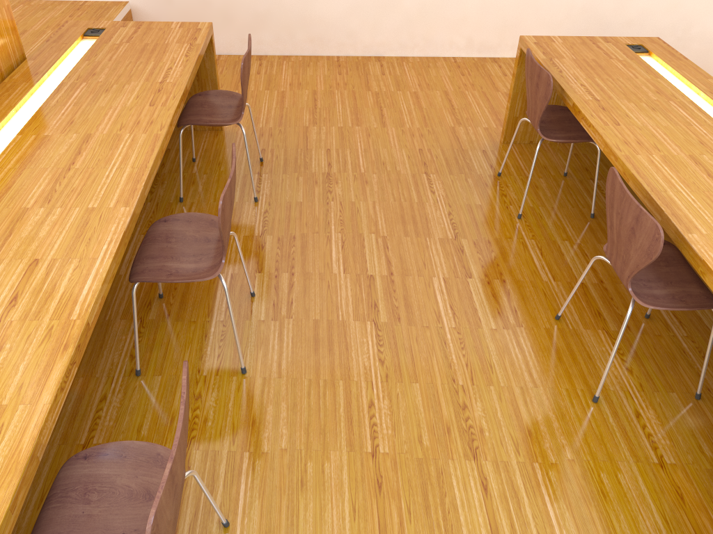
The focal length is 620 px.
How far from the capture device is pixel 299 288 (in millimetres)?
2511

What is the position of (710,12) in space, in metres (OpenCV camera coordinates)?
(2.66, -1.92, 4.64)

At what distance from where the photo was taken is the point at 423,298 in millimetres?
2486

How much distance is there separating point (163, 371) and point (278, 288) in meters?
0.58

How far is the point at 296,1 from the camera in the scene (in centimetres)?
443

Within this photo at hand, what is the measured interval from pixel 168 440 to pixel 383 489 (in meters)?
0.68

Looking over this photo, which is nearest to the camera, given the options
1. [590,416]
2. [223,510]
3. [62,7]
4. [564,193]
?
[223,510]

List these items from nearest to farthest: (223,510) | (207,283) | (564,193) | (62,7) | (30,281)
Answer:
(30,281) < (223,510) < (207,283) < (564,193) < (62,7)

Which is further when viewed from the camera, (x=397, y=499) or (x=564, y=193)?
(x=564, y=193)

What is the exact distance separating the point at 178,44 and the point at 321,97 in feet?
4.00

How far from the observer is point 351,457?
74.4 inches

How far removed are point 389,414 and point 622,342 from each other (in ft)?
3.15

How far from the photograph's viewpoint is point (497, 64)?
4635mm

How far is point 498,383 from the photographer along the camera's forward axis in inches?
84.3

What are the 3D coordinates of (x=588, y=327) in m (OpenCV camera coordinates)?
(0.90, 0.23, 2.38)

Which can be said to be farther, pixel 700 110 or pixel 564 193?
pixel 564 193

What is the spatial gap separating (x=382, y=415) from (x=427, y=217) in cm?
121

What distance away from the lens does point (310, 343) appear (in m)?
2.27

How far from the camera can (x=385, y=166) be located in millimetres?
3341

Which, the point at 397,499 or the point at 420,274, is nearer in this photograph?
the point at 397,499

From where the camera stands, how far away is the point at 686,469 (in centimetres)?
189

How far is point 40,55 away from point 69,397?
1.69 m

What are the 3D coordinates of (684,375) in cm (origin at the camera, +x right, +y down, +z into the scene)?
(117, 39, 220)
